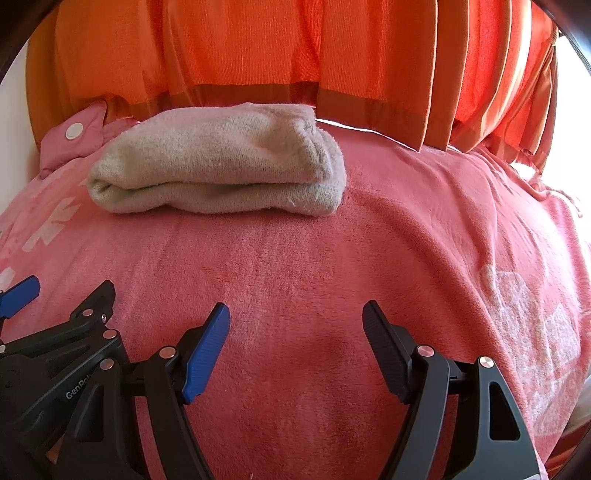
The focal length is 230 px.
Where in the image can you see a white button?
(74, 130)

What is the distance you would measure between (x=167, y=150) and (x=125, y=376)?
18.0 centimetres

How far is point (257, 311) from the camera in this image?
0.456 ft

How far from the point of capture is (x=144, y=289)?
0.456 ft

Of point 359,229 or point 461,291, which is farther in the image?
point 359,229

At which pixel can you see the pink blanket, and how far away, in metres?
[296,259], 0.169 metres

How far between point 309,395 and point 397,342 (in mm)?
60

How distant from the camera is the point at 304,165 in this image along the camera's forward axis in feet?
0.56

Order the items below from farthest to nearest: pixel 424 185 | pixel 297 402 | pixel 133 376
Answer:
pixel 424 185 > pixel 297 402 > pixel 133 376

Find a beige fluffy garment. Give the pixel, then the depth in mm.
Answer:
(218, 166), 172 mm

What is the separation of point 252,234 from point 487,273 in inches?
8.73

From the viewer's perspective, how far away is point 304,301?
146mm

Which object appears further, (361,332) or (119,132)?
(119,132)

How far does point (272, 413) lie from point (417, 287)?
0.430 ft

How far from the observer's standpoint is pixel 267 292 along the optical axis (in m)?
0.15

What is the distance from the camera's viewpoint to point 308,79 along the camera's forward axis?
38.9cm

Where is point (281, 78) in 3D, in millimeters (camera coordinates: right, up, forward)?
(-30, 342, 376)

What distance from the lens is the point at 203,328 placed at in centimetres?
9.2

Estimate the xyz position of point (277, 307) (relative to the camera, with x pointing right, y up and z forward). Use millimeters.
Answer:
(-12, -40, 142)

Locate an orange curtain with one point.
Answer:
(259, 44)

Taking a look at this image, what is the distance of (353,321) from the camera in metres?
0.14
